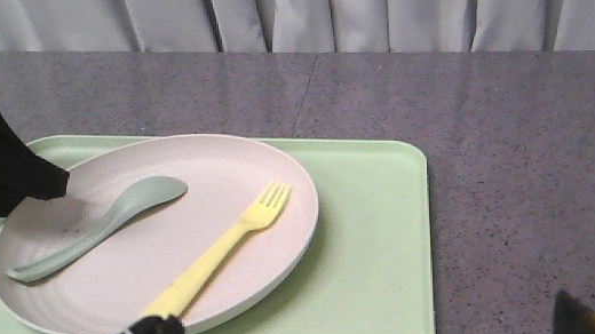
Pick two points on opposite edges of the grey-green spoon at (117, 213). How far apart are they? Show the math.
True span: about 13.8 cm
Edge pixels: (13, 278), (175, 178)
Apparent span = sqrt((175 - 13)^2 + (278 - 178)^2) = 190 px
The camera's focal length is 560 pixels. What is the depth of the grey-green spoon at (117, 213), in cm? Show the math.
Depth = focal length * true span / apparent span = 560 * 13.8 / 190 = 40.7 cm
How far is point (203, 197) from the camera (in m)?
0.462
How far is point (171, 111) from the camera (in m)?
0.602
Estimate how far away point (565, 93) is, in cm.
60.6
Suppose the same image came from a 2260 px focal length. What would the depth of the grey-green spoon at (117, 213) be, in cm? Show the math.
Depth = focal length * true span / apparent span = 2260 * 13.8 / 190 = 164.1 cm
